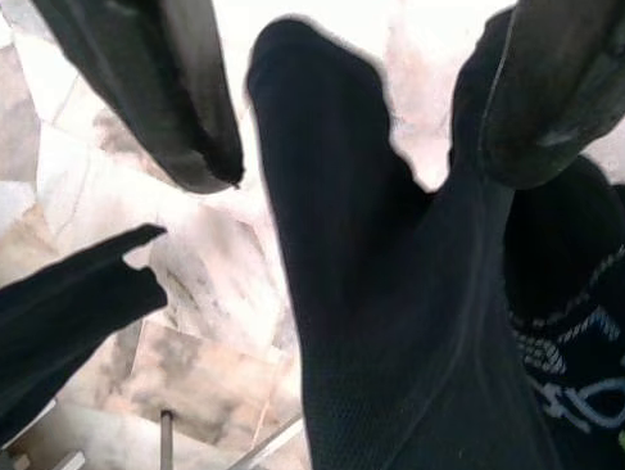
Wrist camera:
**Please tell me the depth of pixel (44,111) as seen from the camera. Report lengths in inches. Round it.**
about 41 in

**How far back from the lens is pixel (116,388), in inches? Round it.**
about 50 in

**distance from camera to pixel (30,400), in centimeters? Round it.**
about 70 cm

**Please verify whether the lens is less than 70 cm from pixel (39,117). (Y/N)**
N

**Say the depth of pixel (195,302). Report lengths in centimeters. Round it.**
about 108 cm

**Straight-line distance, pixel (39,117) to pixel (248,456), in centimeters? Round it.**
about 78 cm

